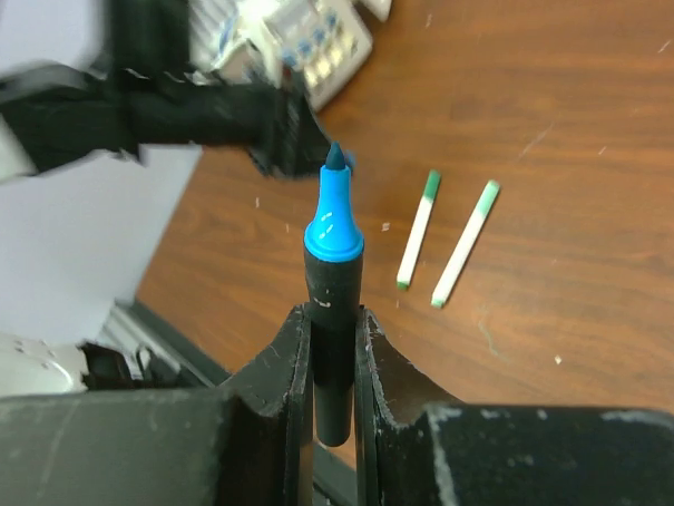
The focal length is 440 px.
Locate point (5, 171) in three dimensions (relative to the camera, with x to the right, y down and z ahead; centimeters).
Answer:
(-23.4, -5.8, 30.8)

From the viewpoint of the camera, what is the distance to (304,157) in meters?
0.411

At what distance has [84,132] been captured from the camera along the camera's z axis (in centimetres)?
31.7

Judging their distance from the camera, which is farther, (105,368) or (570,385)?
(105,368)

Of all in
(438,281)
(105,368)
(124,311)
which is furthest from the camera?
(124,311)

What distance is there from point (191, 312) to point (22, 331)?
293 millimetres

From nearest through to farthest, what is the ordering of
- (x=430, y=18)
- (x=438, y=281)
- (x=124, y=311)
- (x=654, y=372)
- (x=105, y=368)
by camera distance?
1. (x=654, y=372)
2. (x=438, y=281)
3. (x=105, y=368)
4. (x=430, y=18)
5. (x=124, y=311)

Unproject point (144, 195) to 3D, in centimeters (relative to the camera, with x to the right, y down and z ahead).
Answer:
(-33.8, -10.1, 77.0)

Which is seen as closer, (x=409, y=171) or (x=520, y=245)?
(x=520, y=245)

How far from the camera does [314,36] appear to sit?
52.6cm

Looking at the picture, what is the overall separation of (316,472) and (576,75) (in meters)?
0.442

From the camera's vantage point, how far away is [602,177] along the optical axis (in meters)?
0.350

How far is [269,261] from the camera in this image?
56.8 cm

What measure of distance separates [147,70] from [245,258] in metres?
0.312

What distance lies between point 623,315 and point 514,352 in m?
0.081

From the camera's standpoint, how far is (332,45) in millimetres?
545

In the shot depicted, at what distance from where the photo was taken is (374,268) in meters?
0.459

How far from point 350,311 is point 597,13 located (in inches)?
17.18

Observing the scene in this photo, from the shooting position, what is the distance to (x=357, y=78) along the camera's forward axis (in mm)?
585

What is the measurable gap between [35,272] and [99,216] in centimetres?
12.8

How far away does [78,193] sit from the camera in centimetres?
69.6

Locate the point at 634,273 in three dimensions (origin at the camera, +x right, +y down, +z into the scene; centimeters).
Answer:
(21.6, 1.5, 31.3)

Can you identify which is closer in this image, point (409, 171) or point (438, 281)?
point (438, 281)
